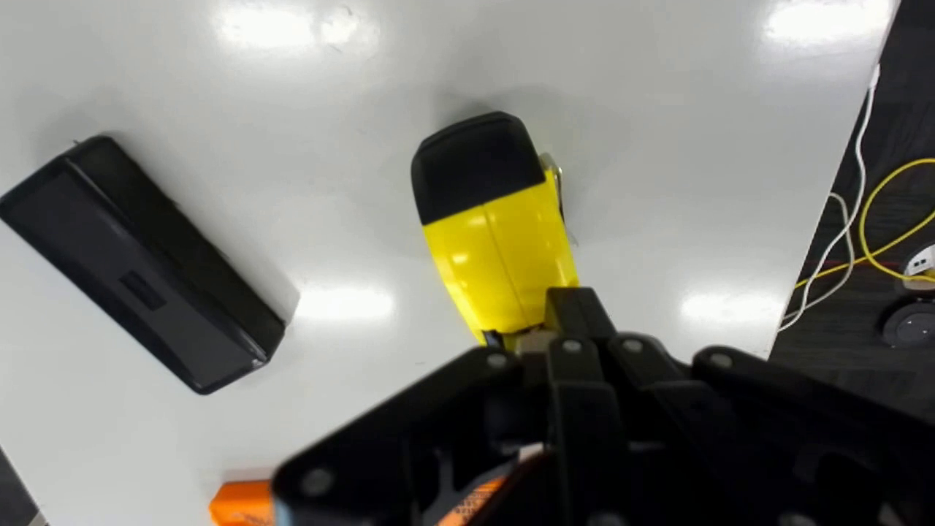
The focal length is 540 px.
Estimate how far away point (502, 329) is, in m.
0.188
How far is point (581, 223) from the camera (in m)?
0.250
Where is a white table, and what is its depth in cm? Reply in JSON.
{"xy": [657, 145], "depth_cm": 23.1}
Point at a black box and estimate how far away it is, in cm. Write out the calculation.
Location: (139, 264)
Edge pixels: (104, 311), (188, 219)
Apparent size = sqrt((188 - 104)^2 + (311 - 219)^2) = 125 px
True size: about 5.4 cm
Distance from the camera = focal length * true size / apparent size = 540 * 5.4 / 125 = 23.3 cm
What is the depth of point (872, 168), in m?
1.296
